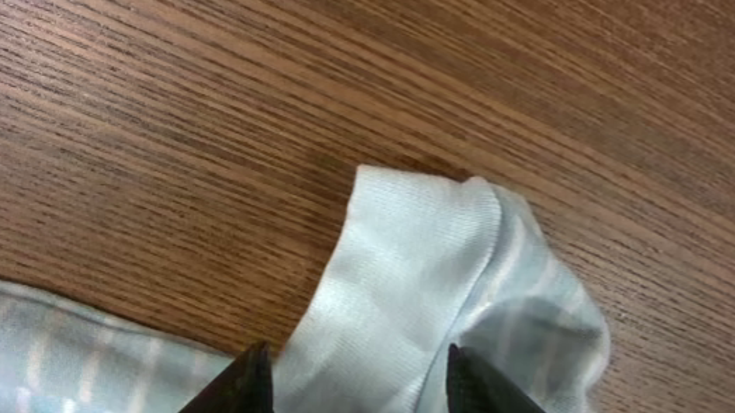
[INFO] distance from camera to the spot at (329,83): 11 centimeters
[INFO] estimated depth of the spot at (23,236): 10 centimeters
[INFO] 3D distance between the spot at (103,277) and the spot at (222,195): 3 centimeters
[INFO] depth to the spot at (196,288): 11 centimeters
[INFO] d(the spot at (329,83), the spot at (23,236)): 8 centimeters
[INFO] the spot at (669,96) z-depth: 12 centimeters
